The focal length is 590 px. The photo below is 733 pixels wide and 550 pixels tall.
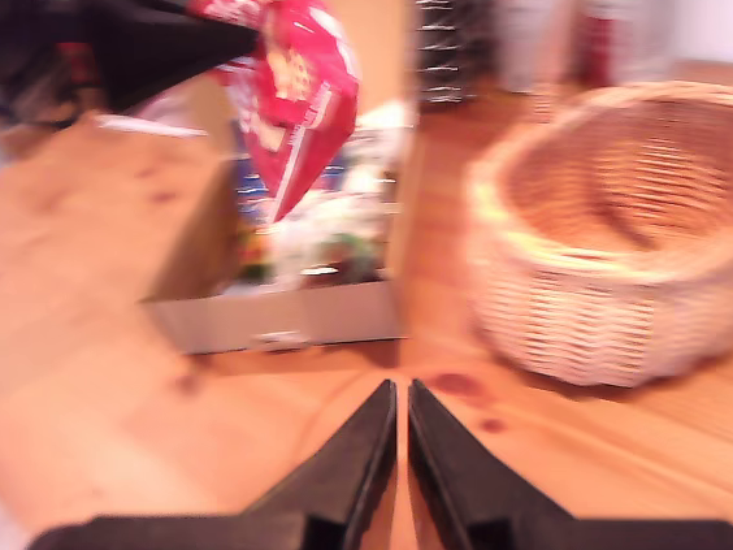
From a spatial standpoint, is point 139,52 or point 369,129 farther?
point 369,129

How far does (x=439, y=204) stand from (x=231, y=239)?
21.5 cm

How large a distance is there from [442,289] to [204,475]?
0.231 m

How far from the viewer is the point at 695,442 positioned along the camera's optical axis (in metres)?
0.347

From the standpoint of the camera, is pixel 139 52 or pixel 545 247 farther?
pixel 545 247

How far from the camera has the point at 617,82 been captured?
0.633m

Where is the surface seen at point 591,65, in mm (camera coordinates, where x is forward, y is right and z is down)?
(645, 250, -232)

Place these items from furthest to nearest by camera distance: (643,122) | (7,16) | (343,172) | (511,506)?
(343,172) → (643,122) → (7,16) → (511,506)

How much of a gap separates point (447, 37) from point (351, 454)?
0.650 meters

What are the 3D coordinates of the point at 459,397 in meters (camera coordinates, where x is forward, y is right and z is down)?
(0.413, 0.066, 0.086)

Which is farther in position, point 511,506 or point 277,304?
point 277,304

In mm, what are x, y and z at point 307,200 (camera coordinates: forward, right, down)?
(501, -50, -63)

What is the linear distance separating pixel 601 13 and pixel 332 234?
0.376 meters

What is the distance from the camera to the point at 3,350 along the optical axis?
583mm

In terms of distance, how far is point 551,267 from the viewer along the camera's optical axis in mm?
323

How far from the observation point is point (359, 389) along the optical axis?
0.440 meters

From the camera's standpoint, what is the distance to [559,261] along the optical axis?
1.047ft

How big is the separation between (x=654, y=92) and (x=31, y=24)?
384 mm

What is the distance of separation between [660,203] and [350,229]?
253 millimetres

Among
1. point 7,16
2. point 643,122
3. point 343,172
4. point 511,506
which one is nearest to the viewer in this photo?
point 511,506

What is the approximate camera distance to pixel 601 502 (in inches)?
13.30

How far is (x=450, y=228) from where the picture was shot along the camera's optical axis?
547 millimetres

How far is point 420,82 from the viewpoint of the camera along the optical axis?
2.294 ft
